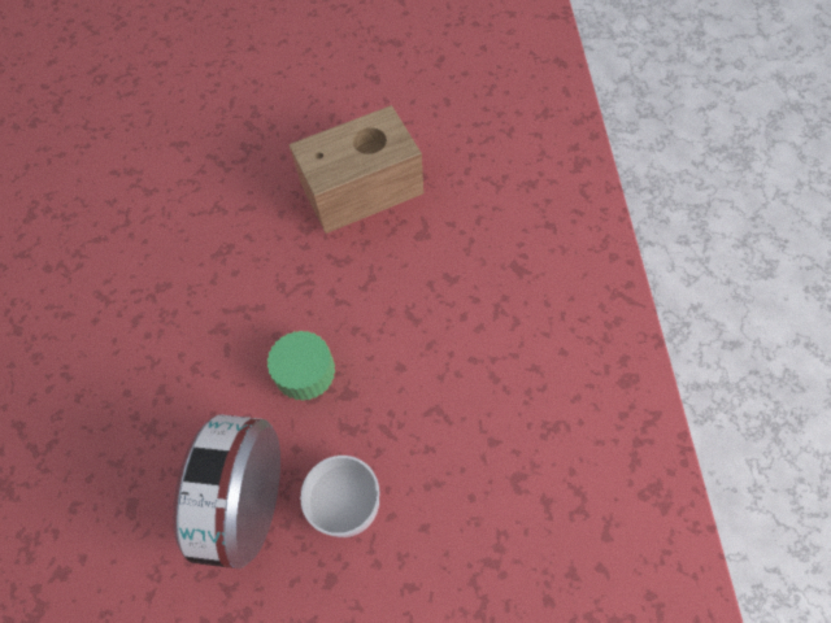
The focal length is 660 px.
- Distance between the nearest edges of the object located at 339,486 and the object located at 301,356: 2.0 in
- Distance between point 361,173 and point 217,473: 9.4 in
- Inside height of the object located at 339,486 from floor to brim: 0.6 in
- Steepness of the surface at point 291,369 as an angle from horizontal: 0°
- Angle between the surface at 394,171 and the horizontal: 89°
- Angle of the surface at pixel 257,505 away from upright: 0°
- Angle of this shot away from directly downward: 27°
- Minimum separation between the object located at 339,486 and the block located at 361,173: 7.3 in
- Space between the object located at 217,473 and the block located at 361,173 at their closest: 6.6 in
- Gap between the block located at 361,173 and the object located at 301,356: 3.8 in
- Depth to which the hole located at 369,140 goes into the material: 0.6 in
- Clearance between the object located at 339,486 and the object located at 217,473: 0.7 in
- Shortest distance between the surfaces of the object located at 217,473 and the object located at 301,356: 1.3 in
